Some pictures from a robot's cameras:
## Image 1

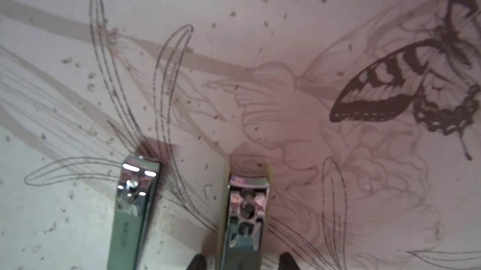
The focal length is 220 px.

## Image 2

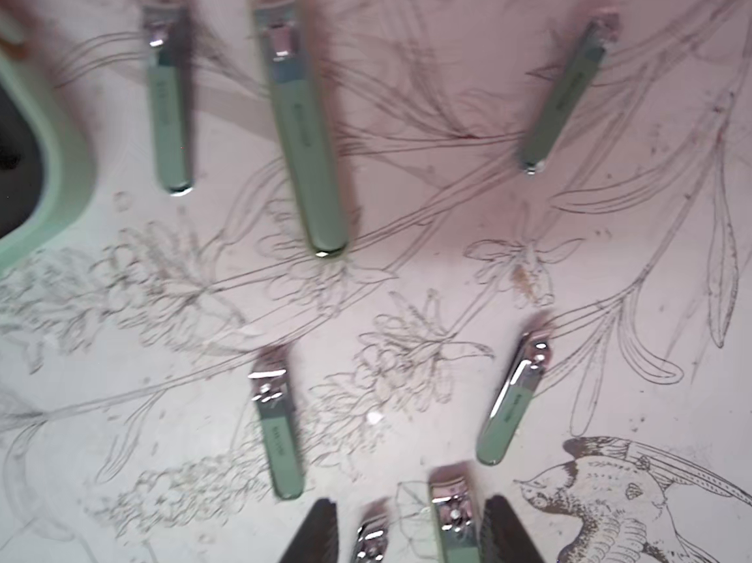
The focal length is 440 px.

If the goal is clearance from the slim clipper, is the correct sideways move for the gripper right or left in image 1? right
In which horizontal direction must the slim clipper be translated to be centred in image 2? left
